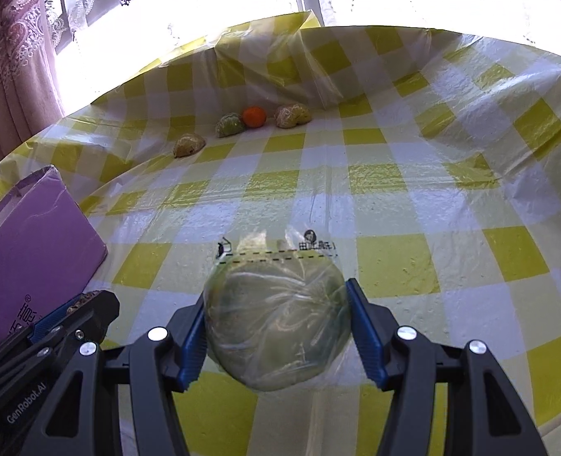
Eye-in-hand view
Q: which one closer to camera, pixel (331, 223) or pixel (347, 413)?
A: pixel (347, 413)
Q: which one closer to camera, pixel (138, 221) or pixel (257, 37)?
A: pixel (138, 221)
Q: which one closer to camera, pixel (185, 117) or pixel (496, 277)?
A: pixel (496, 277)
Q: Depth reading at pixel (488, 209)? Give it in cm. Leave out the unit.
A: 18.2
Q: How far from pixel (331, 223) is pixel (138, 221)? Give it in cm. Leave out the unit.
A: 23.1
